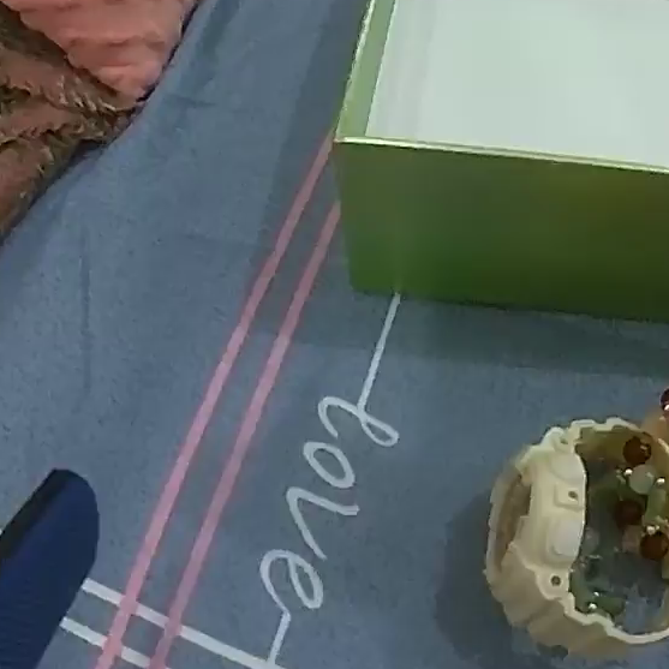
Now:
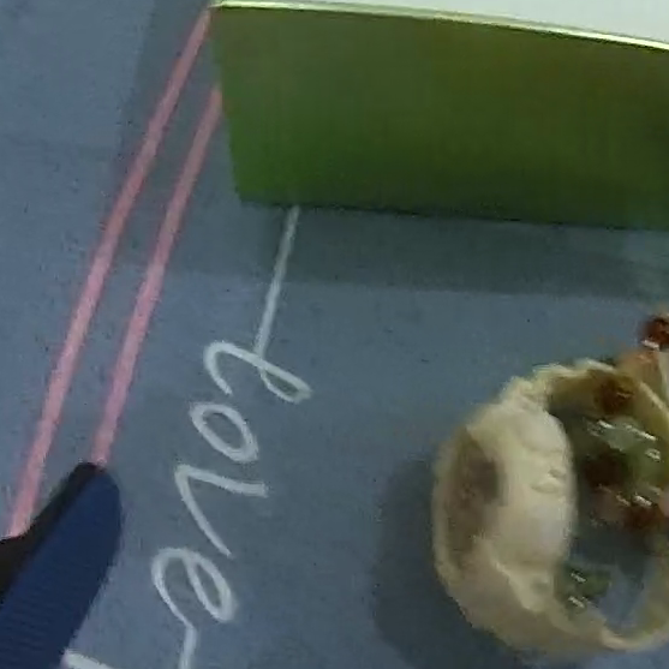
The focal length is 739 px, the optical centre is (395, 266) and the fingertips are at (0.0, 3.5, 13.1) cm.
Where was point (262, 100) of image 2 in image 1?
[373, 215]
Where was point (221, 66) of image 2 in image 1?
[340, 187]
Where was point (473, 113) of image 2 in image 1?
[540, 233]
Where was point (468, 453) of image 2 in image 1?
[515, 486]
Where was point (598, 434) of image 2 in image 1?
[624, 480]
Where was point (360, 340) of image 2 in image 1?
[445, 402]
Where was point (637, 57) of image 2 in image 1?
out of view
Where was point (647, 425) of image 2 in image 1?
[663, 473]
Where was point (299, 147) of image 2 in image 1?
[402, 252]
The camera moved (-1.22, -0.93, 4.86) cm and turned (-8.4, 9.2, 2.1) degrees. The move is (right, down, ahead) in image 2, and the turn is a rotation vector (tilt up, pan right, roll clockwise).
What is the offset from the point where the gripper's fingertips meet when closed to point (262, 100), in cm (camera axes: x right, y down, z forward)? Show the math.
Same point in image 1: (373, 215)
Lens distortion: too large to triangulate
Depth ≈ 15.4 cm
Right of the camera ≈ -2.9 cm
Down from the camera ≈ -3.6 cm
From the fingertips = (right, down, depth) − fingertips = (-2.9, -3.6, 15.4) − (0.0, 3.5, 13.1) = (-2.9, -7.1, 2.3) cm
Is that point where the fingertips would close? no
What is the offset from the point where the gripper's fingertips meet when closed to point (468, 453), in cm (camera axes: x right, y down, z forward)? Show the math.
Same point in image 1: (515, 486)
Lens distortion: small
With the camera's turn undone = (515, 486) rotated by (8.4, -9.2, -2.1) degrees = (399, 368)
Shift in y = 368 − 453 = -85 px
Pixels from centre = 368 − 266 = 102 px
Depth = (focal length × move down − pixels from centre × move ahead) ÷ shift = (739 × (-0.93) − 102 × 4.86) ÷ (-85) = (-687.27 − 495.72) ÷ (-85) = -1182.99 ÷ (-85) = 13.9 cm
Right of the camera = (x − centre x) × depth ÷ focal length = (468 − 395) × 13.9 ÷ 739 = 1.4 cm
Down from the camera = (y − centre y) × depth ÷ focal length = (453 − 266) × 13.9 ÷ 739 = 3.5 cm
From the fingertips = (right, down, depth) − fingertips = (1.4, 3.5, 13.9) − (0.0, 3.5, 13.1) = (1.4, 0.0, 0.8) cm
Is that point where the fingertips would close? maybe
